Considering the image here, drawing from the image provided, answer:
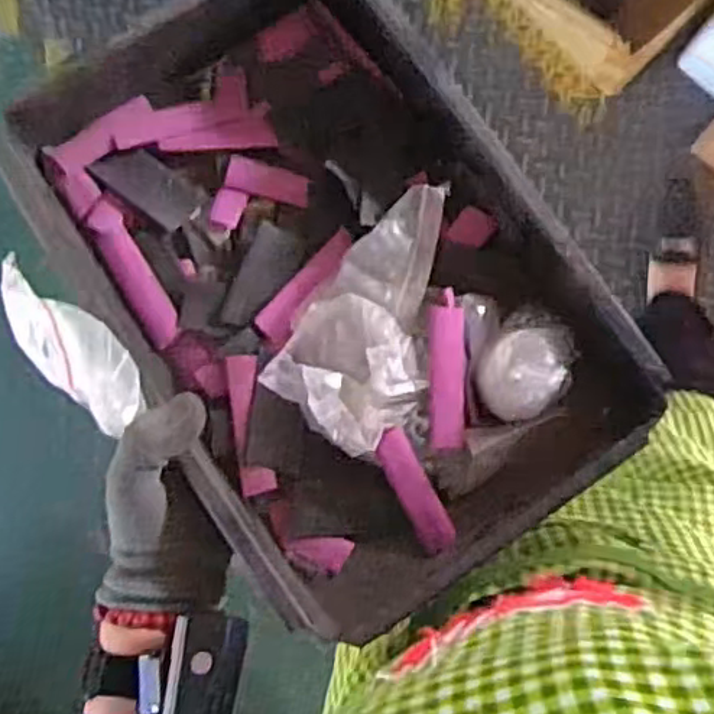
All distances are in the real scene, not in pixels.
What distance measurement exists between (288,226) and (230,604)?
230mm

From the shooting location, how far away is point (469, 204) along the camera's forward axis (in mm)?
521

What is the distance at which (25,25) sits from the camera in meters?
1.518

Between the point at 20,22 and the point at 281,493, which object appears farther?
the point at 20,22

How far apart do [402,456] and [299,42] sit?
0.940ft

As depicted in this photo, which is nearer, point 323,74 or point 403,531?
point 403,531

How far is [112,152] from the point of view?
53.7cm

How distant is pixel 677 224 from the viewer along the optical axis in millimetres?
1342

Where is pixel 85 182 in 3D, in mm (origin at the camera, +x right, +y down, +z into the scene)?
(-169, -109, 533)

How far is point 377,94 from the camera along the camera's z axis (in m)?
0.554

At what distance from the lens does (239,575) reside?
444 millimetres

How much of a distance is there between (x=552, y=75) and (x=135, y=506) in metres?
1.116

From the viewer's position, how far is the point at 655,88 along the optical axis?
1314 millimetres

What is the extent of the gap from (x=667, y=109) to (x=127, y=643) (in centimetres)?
120.0

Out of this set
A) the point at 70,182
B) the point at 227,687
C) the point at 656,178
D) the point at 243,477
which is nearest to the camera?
the point at 227,687

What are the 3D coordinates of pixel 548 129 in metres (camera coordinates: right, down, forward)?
(0.309, -0.367, 1.349)

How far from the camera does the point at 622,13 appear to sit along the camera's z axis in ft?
3.876

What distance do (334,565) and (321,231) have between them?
7.92 inches

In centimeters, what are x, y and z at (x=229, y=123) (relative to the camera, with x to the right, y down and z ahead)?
(-8.4, -15.3, 55.6)

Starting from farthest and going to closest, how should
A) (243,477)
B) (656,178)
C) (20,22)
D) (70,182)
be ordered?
(20,22), (656,178), (70,182), (243,477)

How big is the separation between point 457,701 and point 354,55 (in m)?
0.429

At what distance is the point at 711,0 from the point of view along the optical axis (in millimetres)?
1141

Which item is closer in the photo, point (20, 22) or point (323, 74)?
point (323, 74)
